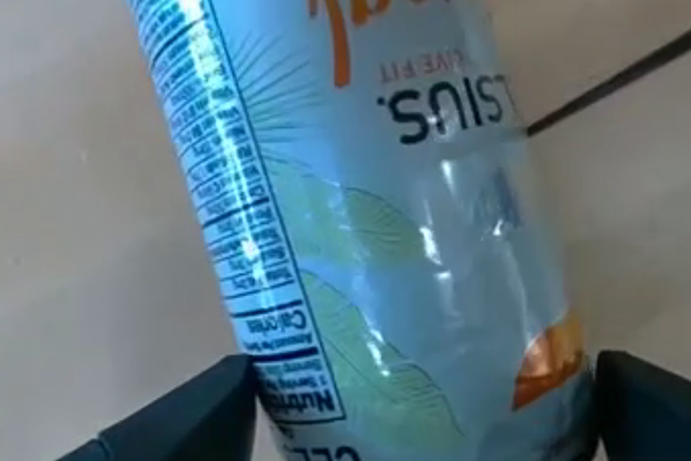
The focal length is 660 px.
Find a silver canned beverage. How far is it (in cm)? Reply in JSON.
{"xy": [367, 205], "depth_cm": 8.9}
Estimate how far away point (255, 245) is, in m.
0.094
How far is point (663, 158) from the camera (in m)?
0.144
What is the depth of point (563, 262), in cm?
14.5
